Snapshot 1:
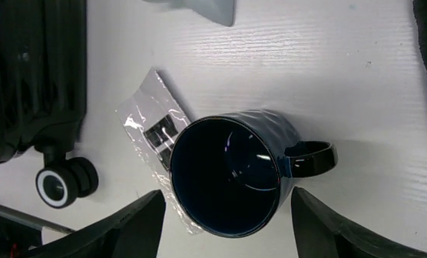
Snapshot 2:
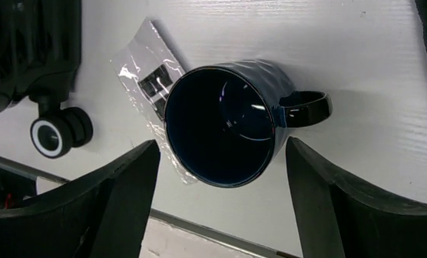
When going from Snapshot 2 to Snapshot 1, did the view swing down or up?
up
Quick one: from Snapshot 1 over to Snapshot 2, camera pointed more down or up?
down
